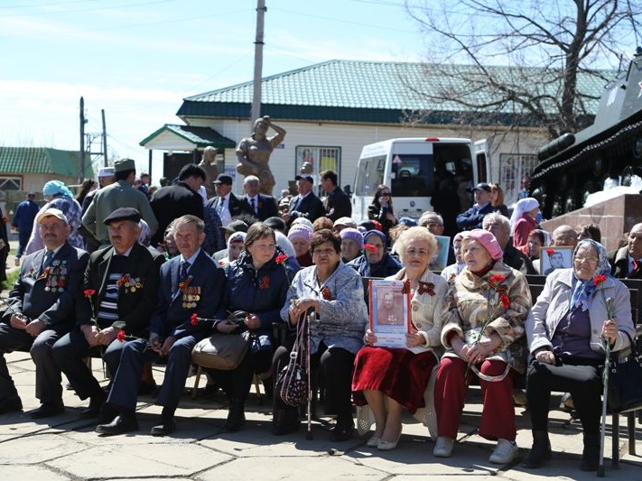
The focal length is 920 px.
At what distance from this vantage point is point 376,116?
99.3 feet

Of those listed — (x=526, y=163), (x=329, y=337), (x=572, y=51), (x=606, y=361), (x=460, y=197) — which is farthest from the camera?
(x=526, y=163)

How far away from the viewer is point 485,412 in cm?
573

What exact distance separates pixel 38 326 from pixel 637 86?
1090cm

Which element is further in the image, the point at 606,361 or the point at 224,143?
the point at 224,143

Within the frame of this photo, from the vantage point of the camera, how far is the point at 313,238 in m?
6.57

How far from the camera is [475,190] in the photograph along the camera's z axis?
11.9 meters

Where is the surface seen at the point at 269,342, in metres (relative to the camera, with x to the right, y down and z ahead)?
(-0.38, 0.74, 6.72)

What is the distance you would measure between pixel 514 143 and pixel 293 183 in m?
11.8

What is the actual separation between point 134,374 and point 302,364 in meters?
1.23

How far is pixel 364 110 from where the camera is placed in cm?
3028

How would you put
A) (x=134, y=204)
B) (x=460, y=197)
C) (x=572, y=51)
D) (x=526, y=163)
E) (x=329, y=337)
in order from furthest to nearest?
(x=526, y=163) > (x=572, y=51) > (x=460, y=197) > (x=134, y=204) > (x=329, y=337)

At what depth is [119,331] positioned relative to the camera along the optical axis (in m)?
6.77

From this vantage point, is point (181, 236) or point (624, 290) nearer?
point (624, 290)

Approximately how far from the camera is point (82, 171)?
47.5 m

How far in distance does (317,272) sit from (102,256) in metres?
1.74

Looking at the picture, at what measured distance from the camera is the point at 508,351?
5.98 m

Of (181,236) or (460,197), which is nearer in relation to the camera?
(181,236)

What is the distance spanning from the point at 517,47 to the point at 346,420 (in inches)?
825

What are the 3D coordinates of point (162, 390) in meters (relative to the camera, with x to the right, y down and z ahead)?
(-1.11, 1.04, 6.42)

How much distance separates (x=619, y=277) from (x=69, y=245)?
459 cm

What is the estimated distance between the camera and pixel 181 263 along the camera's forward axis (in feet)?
23.0

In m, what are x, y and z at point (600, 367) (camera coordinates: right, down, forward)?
(1.73, 0.79, 5.68)
